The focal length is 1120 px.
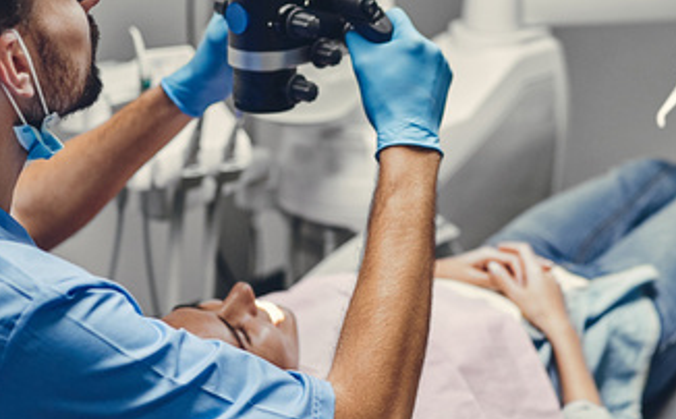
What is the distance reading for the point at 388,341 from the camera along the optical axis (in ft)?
3.21

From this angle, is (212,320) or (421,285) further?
(212,320)

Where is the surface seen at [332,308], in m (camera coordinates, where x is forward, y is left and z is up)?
(1.56, 0.01, -0.14)

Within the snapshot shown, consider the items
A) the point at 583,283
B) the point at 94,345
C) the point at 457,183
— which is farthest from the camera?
the point at 457,183

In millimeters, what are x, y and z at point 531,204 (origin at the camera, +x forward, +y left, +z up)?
(2336, -408, 11)

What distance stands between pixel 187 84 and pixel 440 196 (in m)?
0.91

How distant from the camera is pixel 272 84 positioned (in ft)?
3.40

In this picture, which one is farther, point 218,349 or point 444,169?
point 444,169

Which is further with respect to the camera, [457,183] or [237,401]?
[457,183]

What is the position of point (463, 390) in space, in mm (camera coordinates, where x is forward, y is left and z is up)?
(1447, -162, -233)

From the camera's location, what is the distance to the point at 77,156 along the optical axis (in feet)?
4.24

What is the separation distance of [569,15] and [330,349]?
104 centimetres

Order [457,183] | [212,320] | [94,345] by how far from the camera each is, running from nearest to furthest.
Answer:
[94,345] < [212,320] < [457,183]

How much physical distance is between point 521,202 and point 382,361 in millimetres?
1381

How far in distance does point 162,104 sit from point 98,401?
52cm

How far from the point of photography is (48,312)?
2.79ft

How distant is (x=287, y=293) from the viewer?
1611mm

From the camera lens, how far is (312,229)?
80.6 inches

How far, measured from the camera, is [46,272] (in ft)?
2.92

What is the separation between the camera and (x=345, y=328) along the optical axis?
100cm

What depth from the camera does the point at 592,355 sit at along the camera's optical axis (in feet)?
5.31

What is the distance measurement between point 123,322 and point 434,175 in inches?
13.5

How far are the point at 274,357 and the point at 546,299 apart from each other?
49 cm
